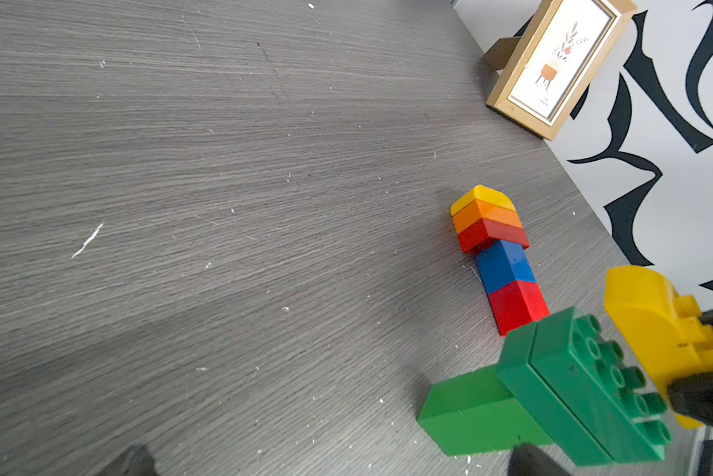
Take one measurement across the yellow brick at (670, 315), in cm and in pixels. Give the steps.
True size ≈ 3.5 cm
Edge pixels: (629, 343), (695, 300)
Size in pixels = √((695 − 629)² + (343 − 300)²) = 79 px
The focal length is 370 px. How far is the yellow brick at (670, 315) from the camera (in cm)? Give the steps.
Depth = focal length × true size / size in pixels = 370 × 3.5 / 79 = 16.4 cm
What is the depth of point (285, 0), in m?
0.407
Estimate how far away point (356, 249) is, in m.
0.288
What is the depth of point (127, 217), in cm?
20.8
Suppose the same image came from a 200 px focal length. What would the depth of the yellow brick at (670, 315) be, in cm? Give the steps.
Depth = focal length × true size / size in pixels = 200 × 3.5 / 79 = 8.9 cm
